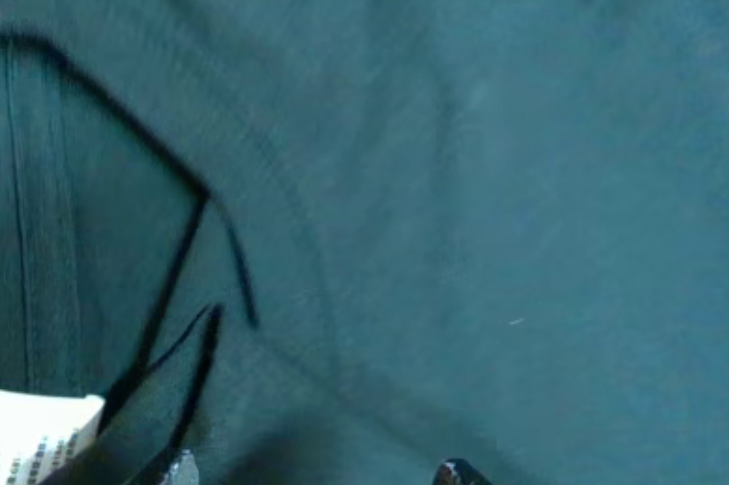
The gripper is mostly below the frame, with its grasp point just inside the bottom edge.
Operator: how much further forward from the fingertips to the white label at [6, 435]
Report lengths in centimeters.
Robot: 3.1
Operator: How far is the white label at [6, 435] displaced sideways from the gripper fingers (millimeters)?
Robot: 67 to the left
